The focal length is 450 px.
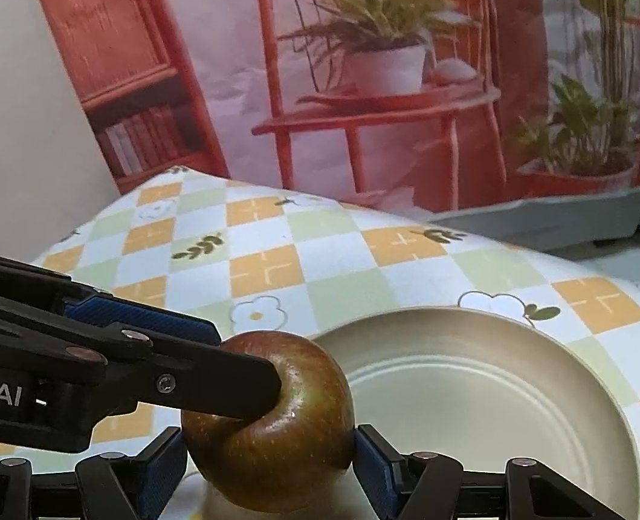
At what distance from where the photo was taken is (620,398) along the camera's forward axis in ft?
0.668

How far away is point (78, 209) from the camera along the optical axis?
44.01 inches

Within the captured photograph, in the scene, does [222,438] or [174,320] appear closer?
[222,438]

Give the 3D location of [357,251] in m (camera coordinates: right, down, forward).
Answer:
(0.029, -0.007, 0.354)

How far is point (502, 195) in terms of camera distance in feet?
2.945

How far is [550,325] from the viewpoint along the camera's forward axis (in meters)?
0.259

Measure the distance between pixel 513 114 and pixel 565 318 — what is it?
0.666 meters

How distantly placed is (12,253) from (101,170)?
1.421ft

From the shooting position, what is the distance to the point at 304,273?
0.341m

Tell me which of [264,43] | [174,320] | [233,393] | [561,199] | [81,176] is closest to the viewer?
[233,393]

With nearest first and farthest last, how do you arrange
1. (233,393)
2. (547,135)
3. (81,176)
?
(233,393) → (547,135) → (81,176)

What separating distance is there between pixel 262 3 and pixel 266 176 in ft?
1.050

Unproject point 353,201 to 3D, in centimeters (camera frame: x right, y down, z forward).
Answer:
(6.6, -11.3, 87.2)

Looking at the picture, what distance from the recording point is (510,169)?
0.864 meters

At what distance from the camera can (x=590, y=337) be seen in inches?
9.59

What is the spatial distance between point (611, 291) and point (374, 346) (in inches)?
7.30

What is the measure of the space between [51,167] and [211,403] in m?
1.187

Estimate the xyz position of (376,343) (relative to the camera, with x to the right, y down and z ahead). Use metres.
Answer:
(0.031, 0.045, 0.245)

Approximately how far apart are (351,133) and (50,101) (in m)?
0.752

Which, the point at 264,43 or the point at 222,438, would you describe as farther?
the point at 264,43

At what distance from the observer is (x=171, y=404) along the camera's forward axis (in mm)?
104

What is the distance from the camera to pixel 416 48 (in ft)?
2.341

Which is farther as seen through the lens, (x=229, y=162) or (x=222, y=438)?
(x=229, y=162)
